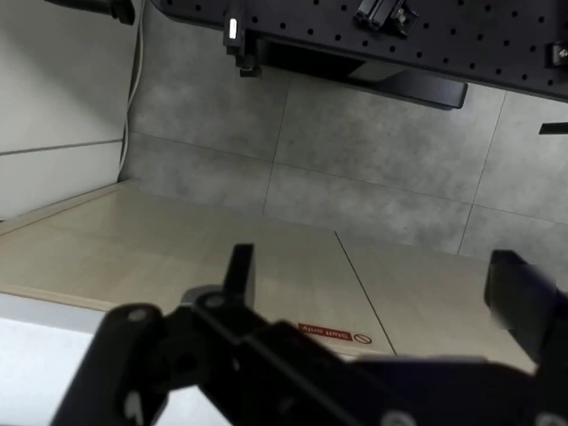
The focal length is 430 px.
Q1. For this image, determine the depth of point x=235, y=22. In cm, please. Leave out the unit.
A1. 45.1

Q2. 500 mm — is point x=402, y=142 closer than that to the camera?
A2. no

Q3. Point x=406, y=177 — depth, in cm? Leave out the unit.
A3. 127.0

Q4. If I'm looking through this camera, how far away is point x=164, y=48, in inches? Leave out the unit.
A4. 46.8

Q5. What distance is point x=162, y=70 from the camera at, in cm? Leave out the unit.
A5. 120.2

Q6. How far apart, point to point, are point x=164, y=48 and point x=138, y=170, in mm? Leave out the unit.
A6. 347

